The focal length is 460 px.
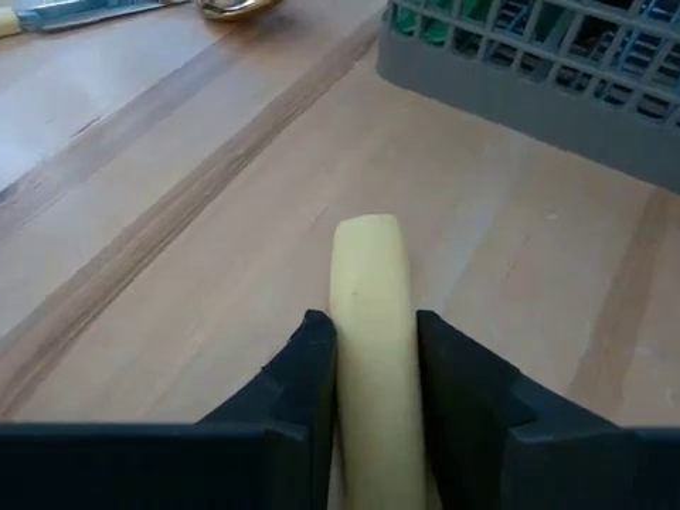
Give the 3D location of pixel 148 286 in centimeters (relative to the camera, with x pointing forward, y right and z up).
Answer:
(11.7, -5.0, -0.8)

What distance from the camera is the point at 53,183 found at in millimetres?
135

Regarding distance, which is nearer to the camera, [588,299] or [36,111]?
[588,299]

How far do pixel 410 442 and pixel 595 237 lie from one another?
9.2cm

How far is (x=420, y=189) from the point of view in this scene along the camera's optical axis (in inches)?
5.68

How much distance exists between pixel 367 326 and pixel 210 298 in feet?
0.145

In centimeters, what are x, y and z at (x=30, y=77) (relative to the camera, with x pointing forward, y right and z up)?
(16.3, -11.4, 6.6)

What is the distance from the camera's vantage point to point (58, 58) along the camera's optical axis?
0.559 feet

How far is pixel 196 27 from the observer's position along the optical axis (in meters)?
0.188

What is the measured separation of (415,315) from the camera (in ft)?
0.339

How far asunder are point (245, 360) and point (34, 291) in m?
0.058

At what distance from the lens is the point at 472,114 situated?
169 millimetres

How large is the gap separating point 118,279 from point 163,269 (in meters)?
0.012

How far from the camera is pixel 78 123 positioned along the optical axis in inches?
5.93

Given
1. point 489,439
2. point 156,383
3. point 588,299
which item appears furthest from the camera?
point 588,299

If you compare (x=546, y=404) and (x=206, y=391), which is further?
(x=206, y=391)

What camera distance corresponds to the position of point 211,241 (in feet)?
0.415

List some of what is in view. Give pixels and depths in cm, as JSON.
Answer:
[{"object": "cream handle", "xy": [371, 303], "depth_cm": 9.8}]
